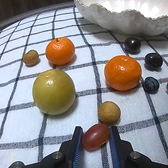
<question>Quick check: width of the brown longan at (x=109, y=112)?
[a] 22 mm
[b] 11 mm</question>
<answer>[a] 22 mm</answer>
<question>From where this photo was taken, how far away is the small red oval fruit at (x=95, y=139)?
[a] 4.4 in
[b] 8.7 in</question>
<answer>[a] 4.4 in</answer>
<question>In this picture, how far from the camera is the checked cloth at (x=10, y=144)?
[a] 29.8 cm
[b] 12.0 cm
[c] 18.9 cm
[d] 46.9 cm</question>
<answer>[b] 12.0 cm</answer>
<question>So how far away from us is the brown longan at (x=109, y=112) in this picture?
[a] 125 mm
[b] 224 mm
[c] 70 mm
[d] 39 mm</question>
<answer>[a] 125 mm</answer>
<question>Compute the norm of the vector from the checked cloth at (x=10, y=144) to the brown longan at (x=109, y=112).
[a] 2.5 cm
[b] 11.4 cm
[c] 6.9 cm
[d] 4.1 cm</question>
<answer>[b] 11.4 cm</answer>
